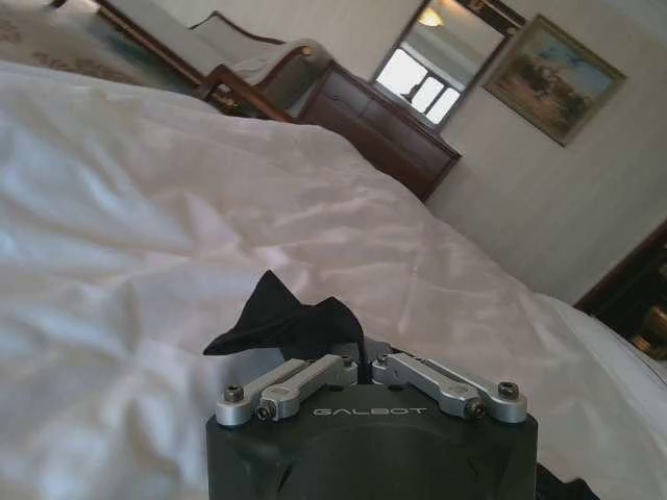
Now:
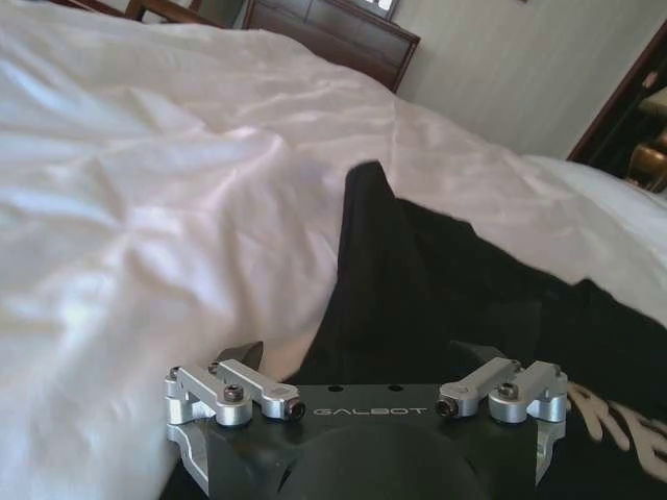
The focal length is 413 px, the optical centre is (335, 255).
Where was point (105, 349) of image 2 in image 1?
out of view
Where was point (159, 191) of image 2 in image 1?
[179, 331]
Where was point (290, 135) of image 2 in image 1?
[317, 259]
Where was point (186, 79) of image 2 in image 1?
[236, 182]
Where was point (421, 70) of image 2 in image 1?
[456, 182]
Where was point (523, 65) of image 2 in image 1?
[553, 201]
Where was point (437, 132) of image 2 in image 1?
[458, 261]
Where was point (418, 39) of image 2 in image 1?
[459, 156]
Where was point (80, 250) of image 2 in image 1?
[86, 395]
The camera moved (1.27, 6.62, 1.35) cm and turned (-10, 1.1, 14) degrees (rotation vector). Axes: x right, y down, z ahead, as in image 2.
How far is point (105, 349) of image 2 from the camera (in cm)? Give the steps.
Match in image 1: out of view, so can't triangulate
Estimated depth ~ 16.5 cm
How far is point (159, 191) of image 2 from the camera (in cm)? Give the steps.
Match in image 1: (179, 331)
Lens distortion: small
With the camera's turn undone = (179, 331) rotated by (10, -1.1, -14) degrees = (188, 295)
Parallax in y = 295 - 191 = 104 px
Pixels from centre = 295 - 255 = 40 px
Depth = (focal length * move down - pixels from centre * move ahead) / parallax = (413 * 6.62 - 40 * 1.35) / 104 = (2734.06 - 54) / 104 = 2680.06 / 104 = 25.8 cm
